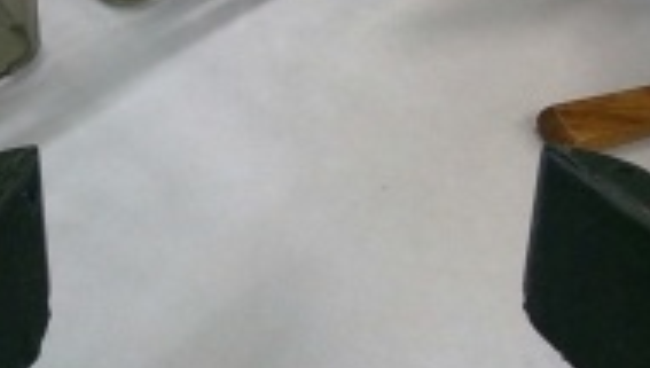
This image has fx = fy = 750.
**I'd like to know the distance between the spot at x=94, y=153 and the spot at x=287, y=8.
[a] 8.8 centimeters [b] 15.9 centimeters [c] 28.8 centimeters**
[a] 8.8 centimeters

**Give me the depth of the spot at x=125, y=232.
[a] 61.2 centimeters [b] 18.0 centimeters [c] 9.8 centimeters [d] 33.2 centimeters**
[b] 18.0 centimeters

**Which of these is closer to the viewer: the spot at x=472, y=290 or the spot at x=287, y=8?
[a] the spot at x=472, y=290 [b] the spot at x=287, y=8**
[a] the spot at x=472, y=290

**i need the depth for the spot at x=153, y=197
[a] 18.8 centimeters [b] 8.6 centimeters**
[a] 18.8 centimeters

**Guess how far the spot at x=94, y=153 is from the lens.
[a] 19.2 centimeters [b] 53.9 centimeters [c] 90.5 centimeters [d] 32.2 centimeters**
[a] 19.2 centimeters

